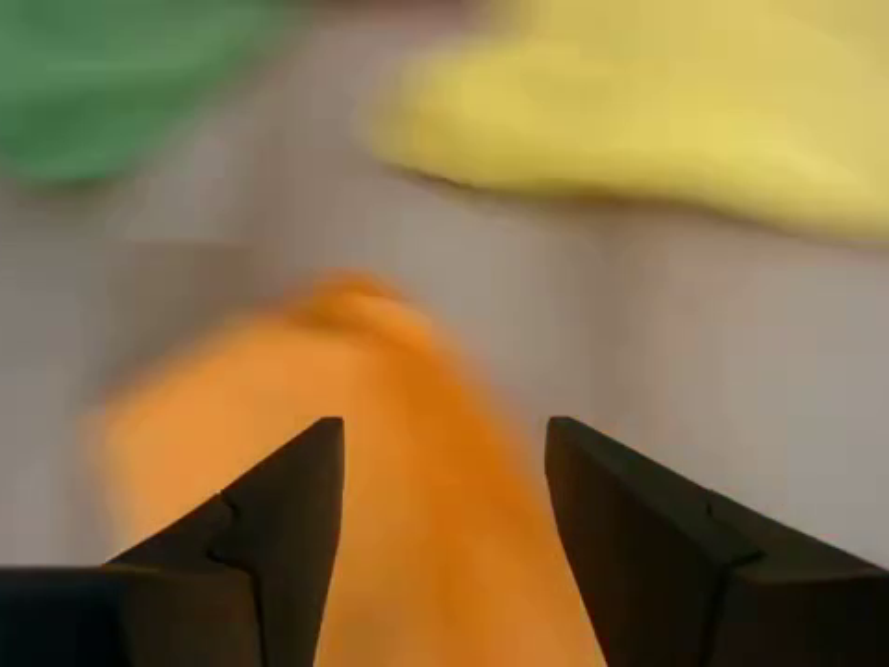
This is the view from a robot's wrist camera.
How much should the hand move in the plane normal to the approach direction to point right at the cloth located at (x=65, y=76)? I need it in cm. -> Shift 13.4 cm to the left and 6.8 cm up.
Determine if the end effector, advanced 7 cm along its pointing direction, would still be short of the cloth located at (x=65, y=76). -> yes
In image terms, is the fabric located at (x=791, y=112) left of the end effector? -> no
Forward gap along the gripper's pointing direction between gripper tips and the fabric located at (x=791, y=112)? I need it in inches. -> Around 3.4 in to go.
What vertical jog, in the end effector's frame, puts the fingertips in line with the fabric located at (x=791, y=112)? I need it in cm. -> Move 5.6 cm up.
